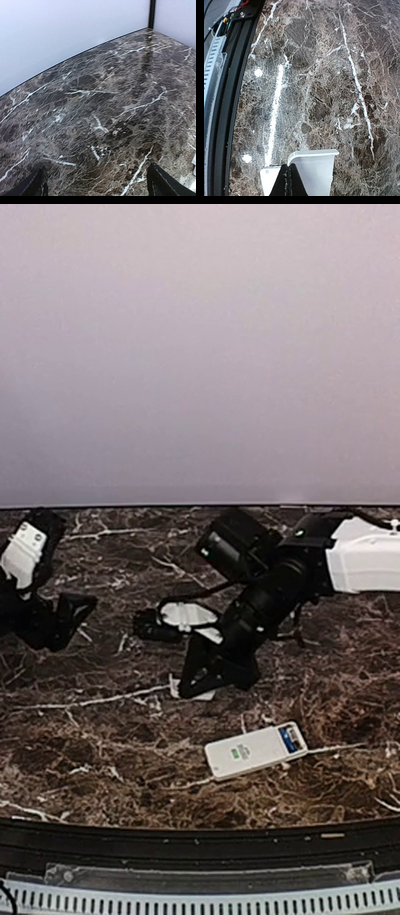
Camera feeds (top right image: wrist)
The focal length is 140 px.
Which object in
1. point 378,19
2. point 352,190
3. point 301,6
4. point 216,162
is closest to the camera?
point 352,190

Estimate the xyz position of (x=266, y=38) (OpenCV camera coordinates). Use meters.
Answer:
(-0.069, -0.122, 0.262)

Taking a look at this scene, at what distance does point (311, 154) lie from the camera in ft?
0.298

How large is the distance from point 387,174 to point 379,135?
6.8 cm

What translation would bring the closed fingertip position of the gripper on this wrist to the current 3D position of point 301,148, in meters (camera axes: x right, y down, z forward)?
(0.010, 0.025, 0.113)

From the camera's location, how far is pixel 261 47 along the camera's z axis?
0.259 metres

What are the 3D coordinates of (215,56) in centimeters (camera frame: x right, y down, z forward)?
(-20.0, -9.7, 27.2)

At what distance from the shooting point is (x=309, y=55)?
0.239 metres

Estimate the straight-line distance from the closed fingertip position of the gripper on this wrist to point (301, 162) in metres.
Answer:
0.011

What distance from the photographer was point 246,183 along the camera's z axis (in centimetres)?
20.2

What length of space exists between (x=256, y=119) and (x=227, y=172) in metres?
0.123

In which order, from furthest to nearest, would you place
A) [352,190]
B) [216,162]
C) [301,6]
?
[301,6] → [216,162] → [352,190]

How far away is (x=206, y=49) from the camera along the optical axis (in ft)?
0.936

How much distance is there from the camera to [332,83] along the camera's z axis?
0.728 ft

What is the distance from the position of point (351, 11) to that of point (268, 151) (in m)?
0.322

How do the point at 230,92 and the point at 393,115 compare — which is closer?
the point at 393,115

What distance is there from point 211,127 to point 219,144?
0.038 metres

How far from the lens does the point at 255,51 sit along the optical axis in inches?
10.18

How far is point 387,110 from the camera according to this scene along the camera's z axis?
0.199 meters

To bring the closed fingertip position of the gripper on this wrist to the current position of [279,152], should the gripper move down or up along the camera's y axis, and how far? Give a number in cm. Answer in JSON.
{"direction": "down", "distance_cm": 3.5}

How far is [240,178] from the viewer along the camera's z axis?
0.205m

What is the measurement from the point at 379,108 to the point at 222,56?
12.79 inches

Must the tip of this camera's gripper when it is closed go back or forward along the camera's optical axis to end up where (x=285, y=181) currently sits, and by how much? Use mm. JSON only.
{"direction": "back", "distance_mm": 24}

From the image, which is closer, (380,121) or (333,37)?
(380,121)

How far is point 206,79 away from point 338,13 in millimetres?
324

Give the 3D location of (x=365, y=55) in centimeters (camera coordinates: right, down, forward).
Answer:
(11.5, -7.6, 22.5)
